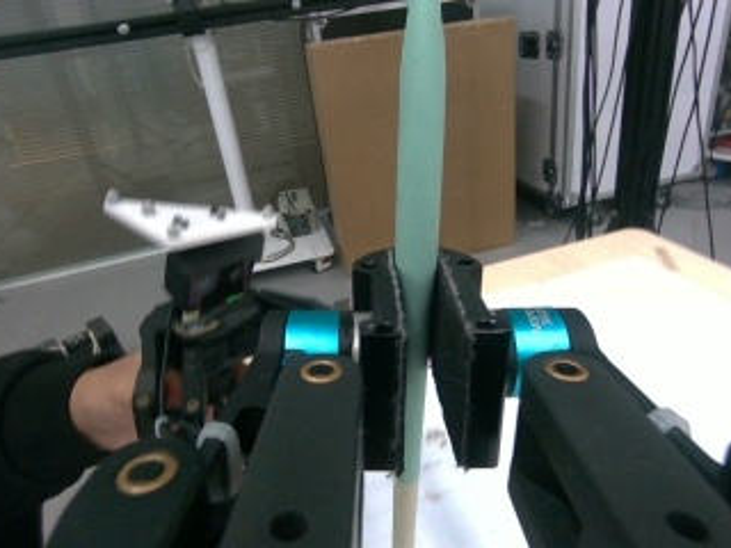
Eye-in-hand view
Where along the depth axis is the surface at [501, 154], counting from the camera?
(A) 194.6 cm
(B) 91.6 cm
(A)
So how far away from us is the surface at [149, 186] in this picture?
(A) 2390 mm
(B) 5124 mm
(A)
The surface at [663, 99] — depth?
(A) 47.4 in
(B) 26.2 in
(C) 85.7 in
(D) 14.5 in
(A)
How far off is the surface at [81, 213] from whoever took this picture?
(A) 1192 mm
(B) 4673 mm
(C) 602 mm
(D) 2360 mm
(D)
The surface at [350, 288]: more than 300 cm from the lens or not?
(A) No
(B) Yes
(A)
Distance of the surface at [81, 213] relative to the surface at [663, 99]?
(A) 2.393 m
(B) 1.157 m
(A)
